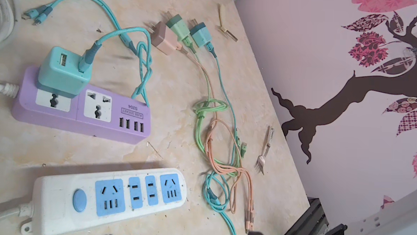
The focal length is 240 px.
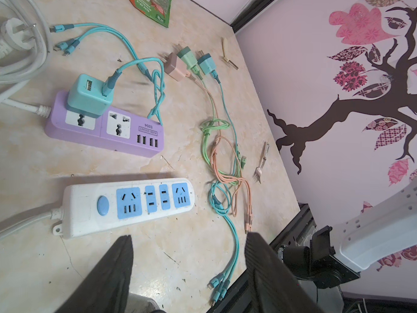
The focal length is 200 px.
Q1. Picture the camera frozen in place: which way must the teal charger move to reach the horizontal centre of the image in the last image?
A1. right

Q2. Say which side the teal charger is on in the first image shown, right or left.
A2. left

